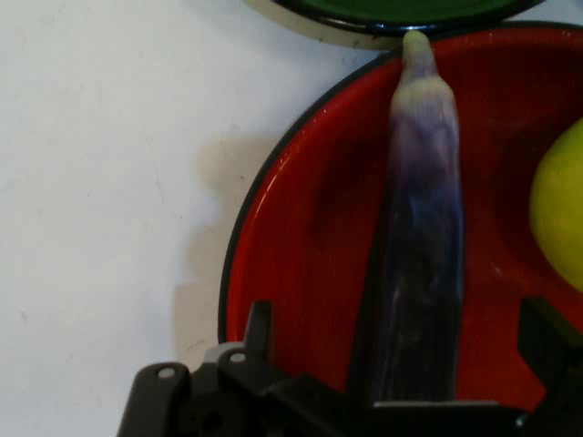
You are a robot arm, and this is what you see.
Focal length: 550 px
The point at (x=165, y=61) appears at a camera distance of 0.267 metres.
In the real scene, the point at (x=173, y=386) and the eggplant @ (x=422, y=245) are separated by 0.123 metres, point to point.
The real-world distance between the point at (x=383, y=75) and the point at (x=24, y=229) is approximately 0.181 metres.
